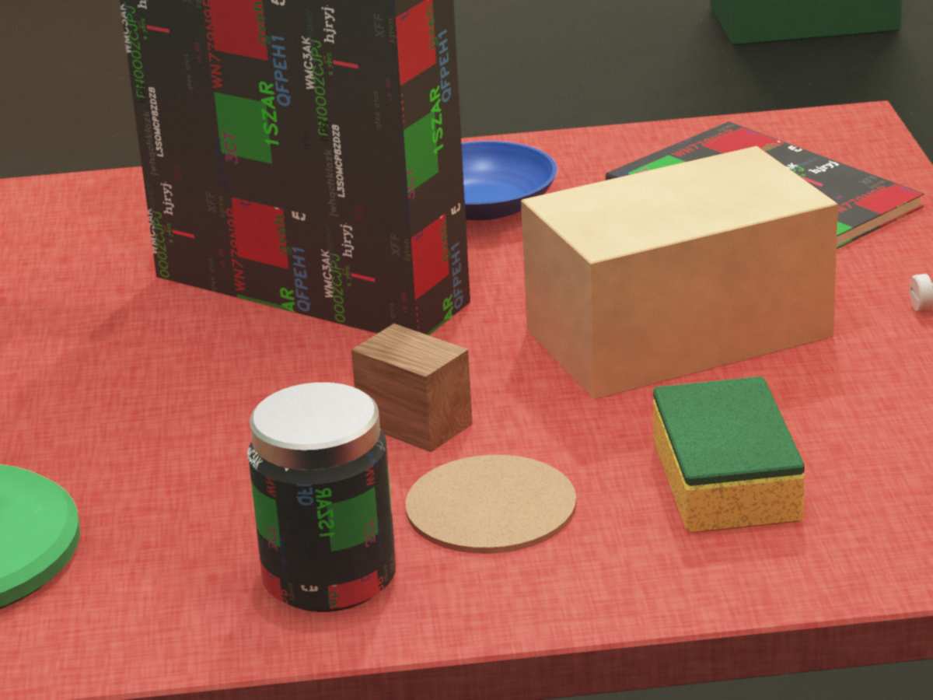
Does the camera see the box near (679, 270) from a shorter distance than the jar near (322, 497)? -> No
Does the camera see the spot at pixel (264, 33) from a shorter distance than the spot at pixel (829, 611)? -> No
What depth does the camera see the spot at pixel (246, 296) at? -> It's about 1.44 m away.
What depth does the camera see the block near (415, 385) at? -> The depth is 1.26 m.
For the spot at pixel (473, 190) and the sponge near (728, 454), which is farther from the camera? -> The spot at pixel (473, 190) is deeper.
